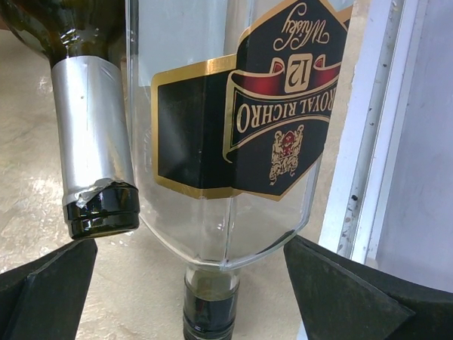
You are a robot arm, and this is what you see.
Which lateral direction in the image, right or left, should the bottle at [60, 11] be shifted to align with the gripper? Right.
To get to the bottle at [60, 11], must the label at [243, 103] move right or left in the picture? Left.
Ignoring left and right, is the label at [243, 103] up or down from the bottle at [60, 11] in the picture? Down.
